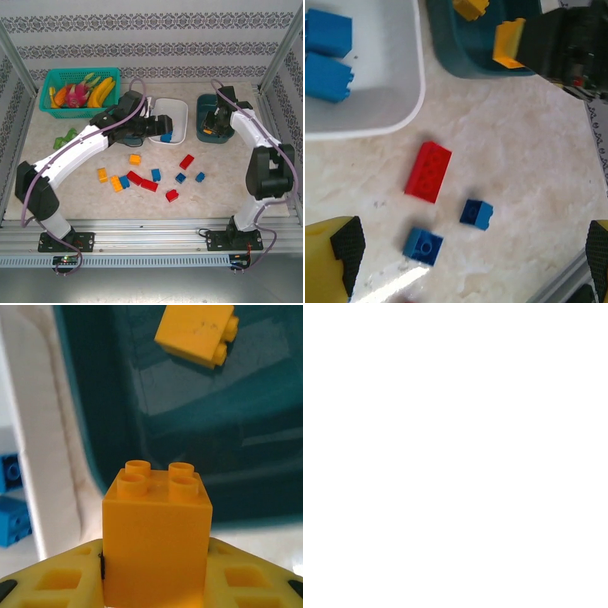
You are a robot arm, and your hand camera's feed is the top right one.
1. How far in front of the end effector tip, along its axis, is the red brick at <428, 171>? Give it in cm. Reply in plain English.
Along the gripper's pointing direction, the red brick at <428, 171> lies ahead of the fingertips by 20.5 cm.
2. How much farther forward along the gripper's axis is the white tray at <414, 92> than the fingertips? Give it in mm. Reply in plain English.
The white tray at <414, 92> lies ahead of the gripper tips, along the gripper axis, by 206 mm.
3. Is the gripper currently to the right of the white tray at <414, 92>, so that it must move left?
yes
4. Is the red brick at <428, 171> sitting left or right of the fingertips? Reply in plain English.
For alignment with the red brick at <428, 171>, the direction of travel is left.
